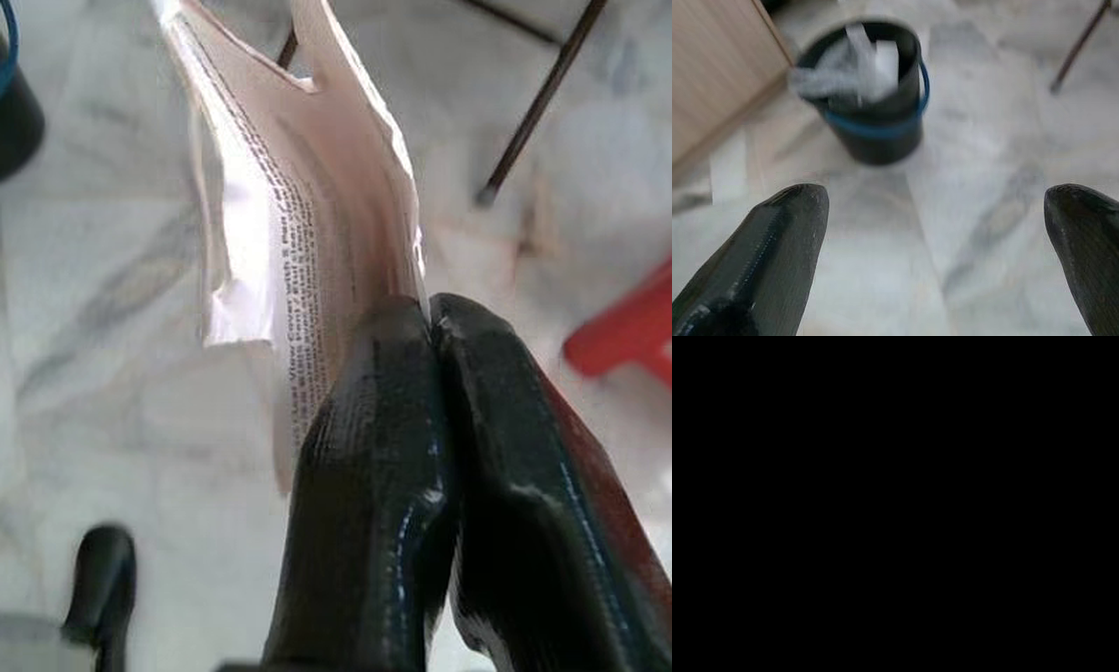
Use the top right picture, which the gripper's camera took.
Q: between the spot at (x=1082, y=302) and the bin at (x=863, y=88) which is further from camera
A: the bin at (x=863, y=88)
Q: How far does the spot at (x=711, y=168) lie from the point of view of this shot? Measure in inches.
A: about 38.4 in
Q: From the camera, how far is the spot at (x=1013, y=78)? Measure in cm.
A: about 93.7 cm
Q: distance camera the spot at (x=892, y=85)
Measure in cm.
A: about 79.0 cm
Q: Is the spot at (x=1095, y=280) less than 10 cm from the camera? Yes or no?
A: yes
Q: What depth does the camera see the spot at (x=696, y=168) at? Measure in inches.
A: about 38.8 in
